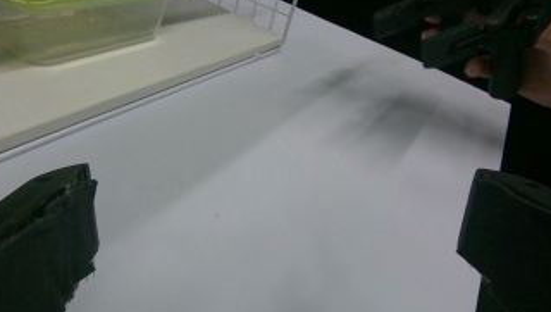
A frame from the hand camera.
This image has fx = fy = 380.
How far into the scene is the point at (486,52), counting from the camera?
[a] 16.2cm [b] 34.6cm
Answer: b
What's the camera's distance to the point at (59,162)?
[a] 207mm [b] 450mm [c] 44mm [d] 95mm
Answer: a
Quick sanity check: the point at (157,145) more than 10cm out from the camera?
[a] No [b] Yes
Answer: b
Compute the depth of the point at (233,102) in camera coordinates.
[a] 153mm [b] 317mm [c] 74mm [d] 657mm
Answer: b
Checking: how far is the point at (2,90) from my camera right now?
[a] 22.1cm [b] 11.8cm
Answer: a
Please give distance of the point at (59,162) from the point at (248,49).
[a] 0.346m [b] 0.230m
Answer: b
